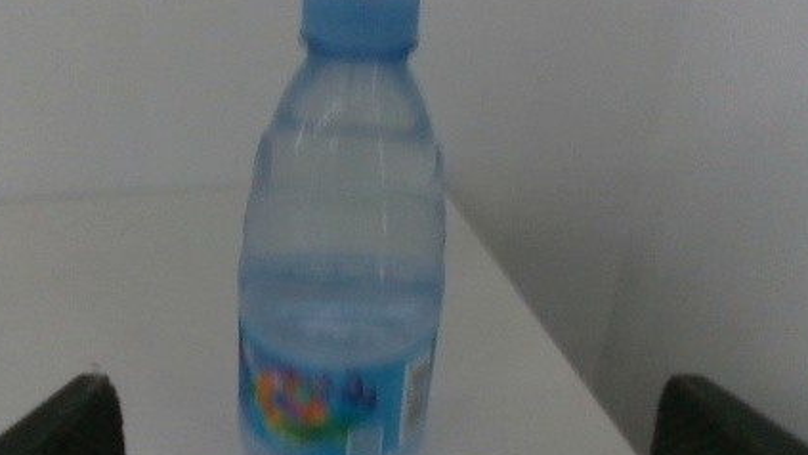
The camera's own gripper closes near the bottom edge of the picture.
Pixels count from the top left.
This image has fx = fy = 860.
> teleop check: sideways distance from claw to the bottle? Report lengths in cm.
Left: 0.9 cm.
> How far is the bottle in front of your fingers, counting only the direction they point?
[A] 3.7 cm
[B] 12.5 cm
[C] 6.7 cm
[D] 23.0 cm
B
